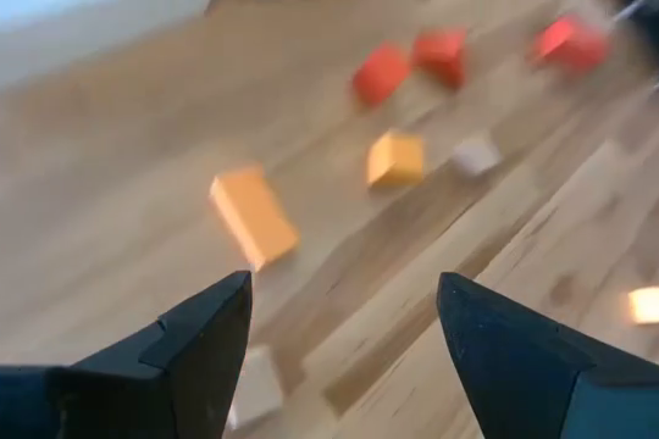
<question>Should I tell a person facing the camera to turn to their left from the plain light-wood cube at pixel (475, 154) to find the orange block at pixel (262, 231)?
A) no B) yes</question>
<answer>A</answer>
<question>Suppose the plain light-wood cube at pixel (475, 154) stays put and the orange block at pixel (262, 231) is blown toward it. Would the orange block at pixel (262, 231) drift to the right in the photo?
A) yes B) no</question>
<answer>A</answer>
